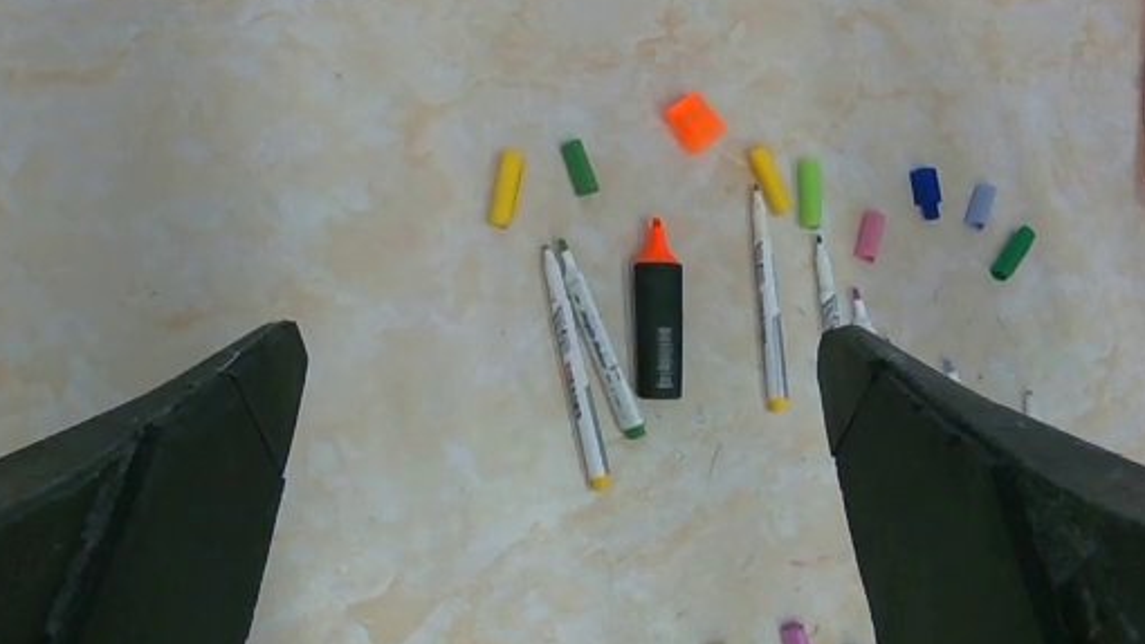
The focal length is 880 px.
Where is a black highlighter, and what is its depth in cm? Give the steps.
Pixel: (658, 313)
Edges: (657, 218), (657, 398)
Span in pixels = 398 − 218 = 180 px
Real span ≈ 9.8 cm
Depth = focal length × real span ÷ span in pixels = 880 × 9.8 ÷ 180 = 47.9 cm
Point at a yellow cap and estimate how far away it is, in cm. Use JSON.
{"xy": [506, 189], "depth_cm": 46.8}
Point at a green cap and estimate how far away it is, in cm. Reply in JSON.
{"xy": [1013, 250], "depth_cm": 56.9}
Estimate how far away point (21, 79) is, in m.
0.415
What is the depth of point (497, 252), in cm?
46.7
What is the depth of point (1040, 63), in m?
0.626
